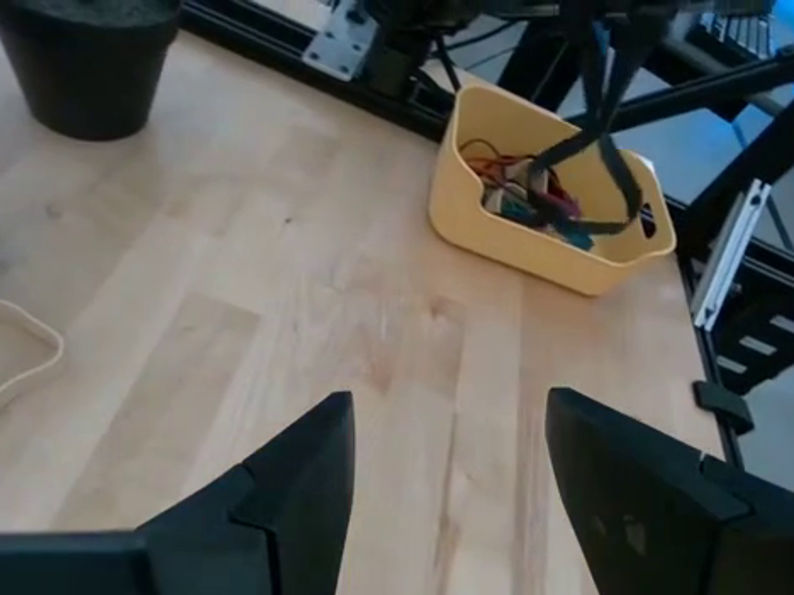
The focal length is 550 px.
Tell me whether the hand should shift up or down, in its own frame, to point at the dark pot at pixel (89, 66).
Up.
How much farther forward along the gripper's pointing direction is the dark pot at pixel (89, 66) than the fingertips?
27.6 centimetres.
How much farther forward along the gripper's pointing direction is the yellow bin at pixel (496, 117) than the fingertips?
43.5 centimetres.
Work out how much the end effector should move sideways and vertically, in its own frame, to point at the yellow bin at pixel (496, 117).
Right 7.9 centimetres, then up 5.0 centimetres.
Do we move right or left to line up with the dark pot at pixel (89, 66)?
Left.
